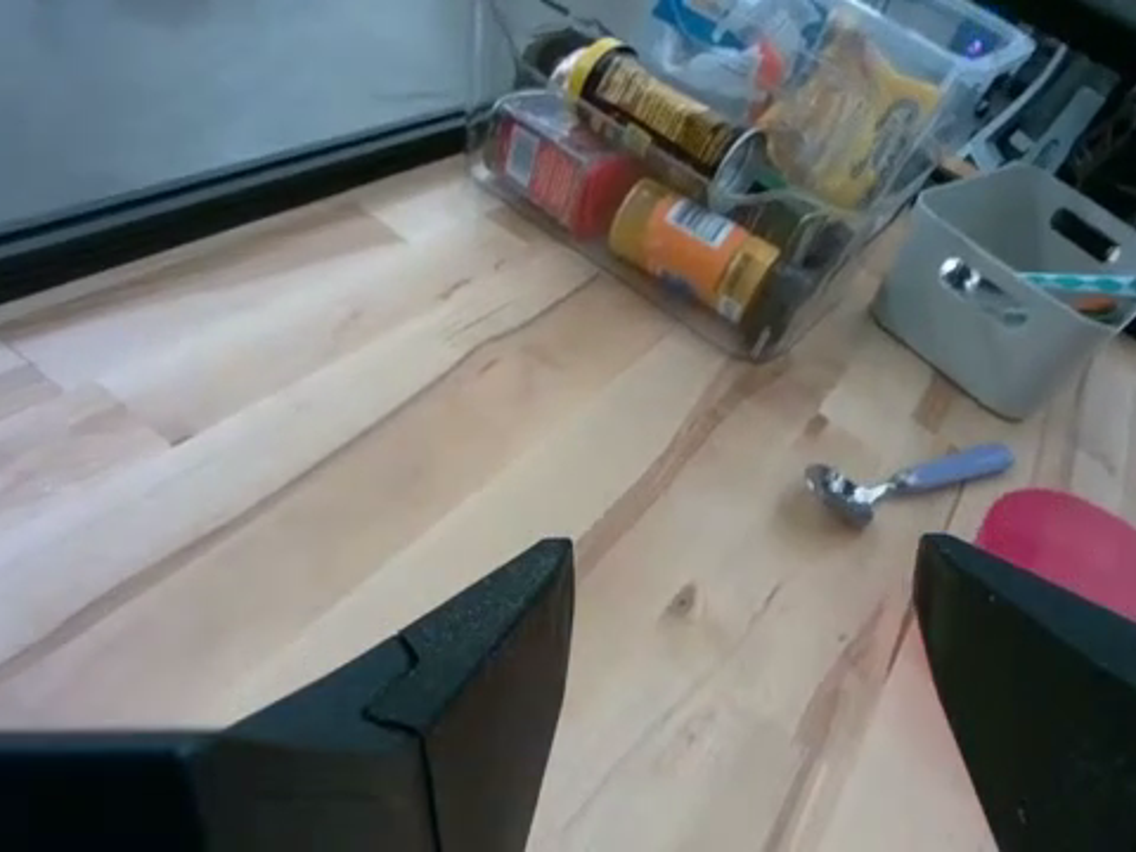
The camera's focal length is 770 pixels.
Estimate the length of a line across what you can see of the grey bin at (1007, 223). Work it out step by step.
Real size ≈ 12.9 cm
Edges: (916, 205), (1099, 347)
Size in pixels = √((1099 - 916)² + (347 - 205)²) = 232 px
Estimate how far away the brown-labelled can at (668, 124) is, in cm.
42.6
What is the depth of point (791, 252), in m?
0.417
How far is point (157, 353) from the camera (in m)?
0.301
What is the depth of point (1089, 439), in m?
0.487
